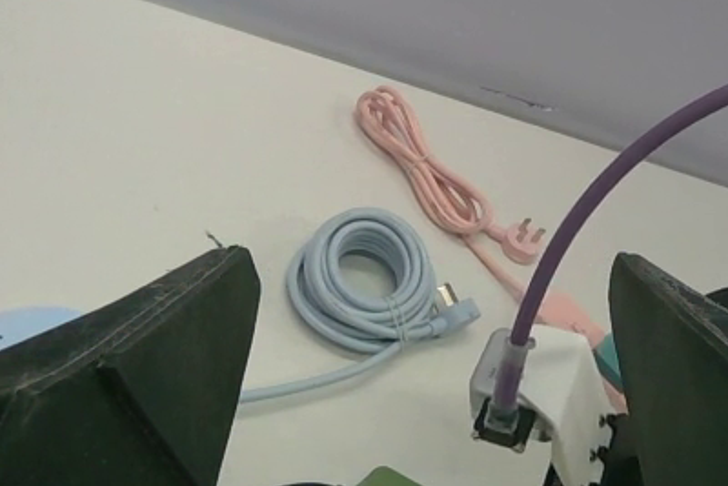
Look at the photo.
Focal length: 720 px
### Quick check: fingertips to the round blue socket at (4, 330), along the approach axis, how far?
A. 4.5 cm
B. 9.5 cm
B. 9.5 cm

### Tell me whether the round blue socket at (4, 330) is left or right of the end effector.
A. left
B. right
A. left

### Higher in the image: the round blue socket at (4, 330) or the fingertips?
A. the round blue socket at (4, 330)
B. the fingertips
B. the fingertips

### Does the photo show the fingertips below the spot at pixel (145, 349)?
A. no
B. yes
A. no

